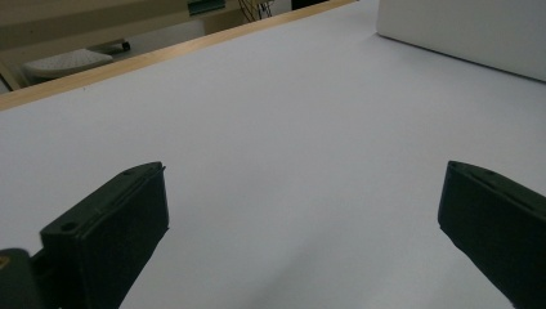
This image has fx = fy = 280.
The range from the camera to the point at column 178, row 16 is 137.6 cm.
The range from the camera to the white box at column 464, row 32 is 34.1 cm.
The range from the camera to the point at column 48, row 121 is 27.7 cm.
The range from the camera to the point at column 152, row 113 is 28.4 cm.
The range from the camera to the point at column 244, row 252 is 17.0 cm.
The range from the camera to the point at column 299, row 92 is 30.9 cm.
